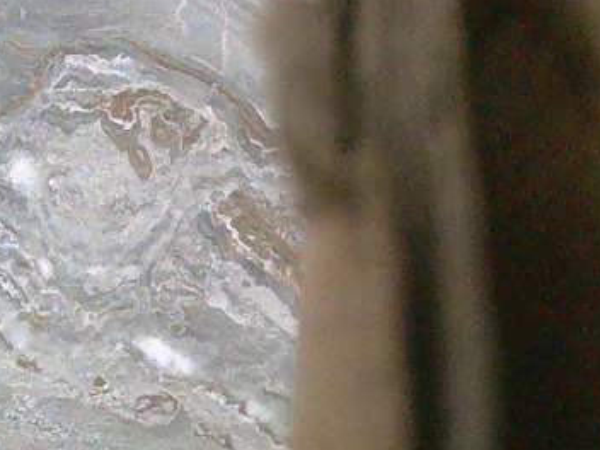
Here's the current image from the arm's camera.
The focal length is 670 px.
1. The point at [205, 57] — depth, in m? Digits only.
0.377
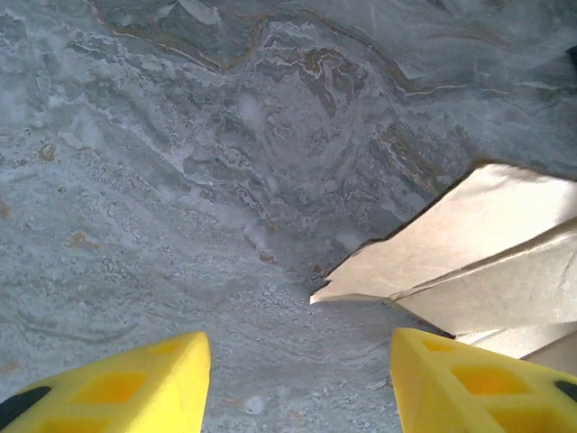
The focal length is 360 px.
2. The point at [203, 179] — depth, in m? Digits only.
0.203
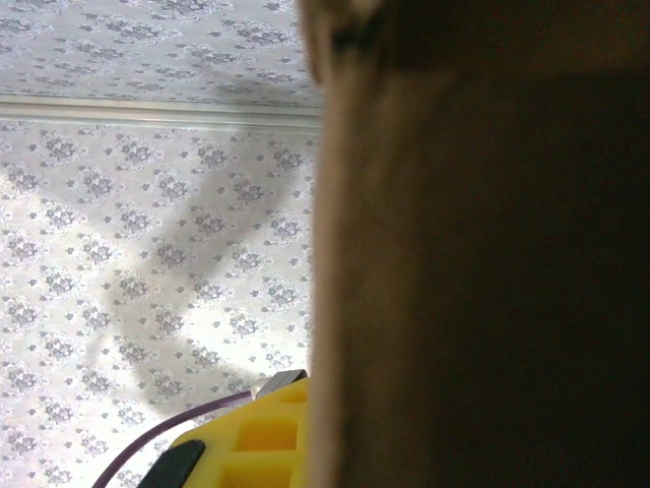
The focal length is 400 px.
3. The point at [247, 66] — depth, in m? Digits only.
0.478
